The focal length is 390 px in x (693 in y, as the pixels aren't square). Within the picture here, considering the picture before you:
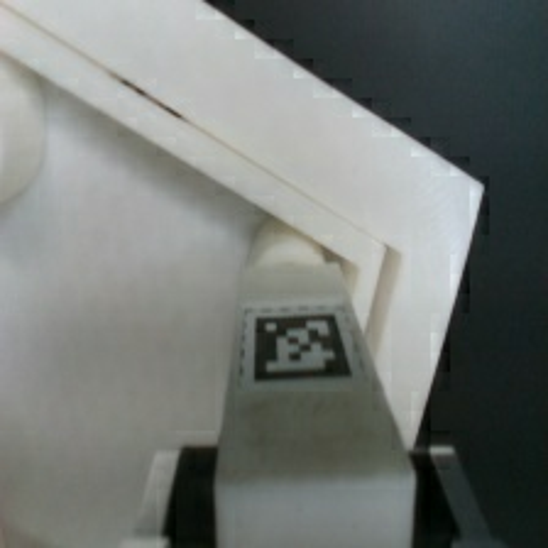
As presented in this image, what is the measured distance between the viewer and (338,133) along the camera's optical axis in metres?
0.12

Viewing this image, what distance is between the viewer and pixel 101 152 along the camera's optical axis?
0.15 meters

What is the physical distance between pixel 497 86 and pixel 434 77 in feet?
0.08

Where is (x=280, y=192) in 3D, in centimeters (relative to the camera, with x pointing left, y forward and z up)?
(-0.1, 12.1, 1.4)

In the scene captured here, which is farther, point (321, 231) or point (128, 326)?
point (128, 326)

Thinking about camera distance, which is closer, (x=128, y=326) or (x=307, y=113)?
(x=307, y=113)

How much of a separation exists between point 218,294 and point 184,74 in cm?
5.6

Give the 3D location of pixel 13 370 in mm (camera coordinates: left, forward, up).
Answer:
(111, 163, -24)

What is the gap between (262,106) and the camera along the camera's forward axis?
0.12 meters

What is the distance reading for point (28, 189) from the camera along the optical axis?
15.0 cm

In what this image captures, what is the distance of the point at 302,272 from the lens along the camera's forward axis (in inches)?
4.28

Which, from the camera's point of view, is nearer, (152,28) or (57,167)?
(152,28)

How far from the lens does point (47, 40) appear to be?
0.380ft

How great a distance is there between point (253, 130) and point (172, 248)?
52 mm

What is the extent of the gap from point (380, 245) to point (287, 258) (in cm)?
3.0

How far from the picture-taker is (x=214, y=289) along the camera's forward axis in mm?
155

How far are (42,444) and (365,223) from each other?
0.15 m

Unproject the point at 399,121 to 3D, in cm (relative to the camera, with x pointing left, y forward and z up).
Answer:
(-4.6, 14.5, 3.1)

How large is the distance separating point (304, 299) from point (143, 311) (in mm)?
87

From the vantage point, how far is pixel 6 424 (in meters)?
0.17

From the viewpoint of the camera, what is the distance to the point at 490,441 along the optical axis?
0.17 meters
